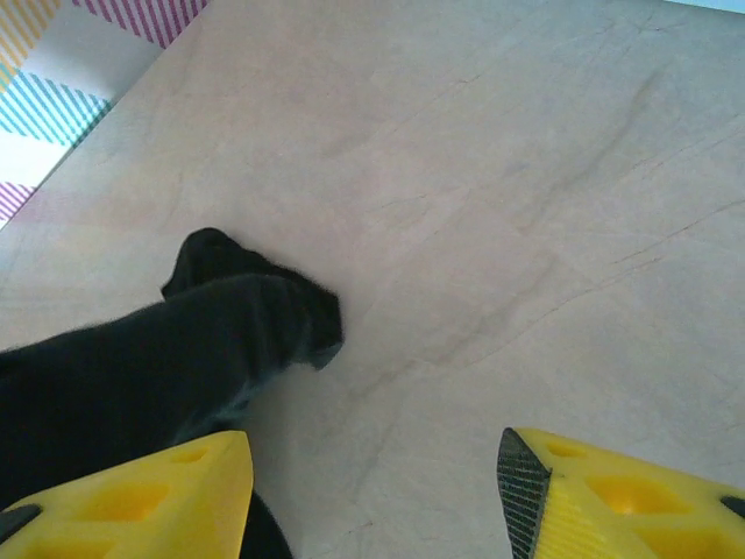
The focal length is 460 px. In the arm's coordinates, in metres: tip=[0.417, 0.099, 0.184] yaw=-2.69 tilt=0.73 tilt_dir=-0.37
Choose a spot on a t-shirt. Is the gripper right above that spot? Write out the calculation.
T-shirt: at (153, 355)
Going straight down, the gripper lands at: (544, 362)
Gap right in the picture ≈ -0.159 m
Gap up in the picture ≈ 0.007 m
Picture right, in the arm's axes = (cos(yaw), sin(yaw)) = (cos(-2.69), sin(-2.69)) = (-0.900, -0.436)
Picture up, in the arm's axes = (-sin(yaw), cos(yaw)) = (0.436, -0.900)
Move = gap right × picture right + gap up × picture up = -0.159 × (-0.900, -0.436) + 0.007 × (0.436, -0.900) = (0.146, 0.063) m
Goal = tip + move = (0.417, 0.099) + (0.146, 0.063) = (0.563, 0.162) m
Length of the move = √(0.146² + 0.063²) = 0.159 m
Lined up (within 0.02 m)? 0.159 ≥ 0.02, so no
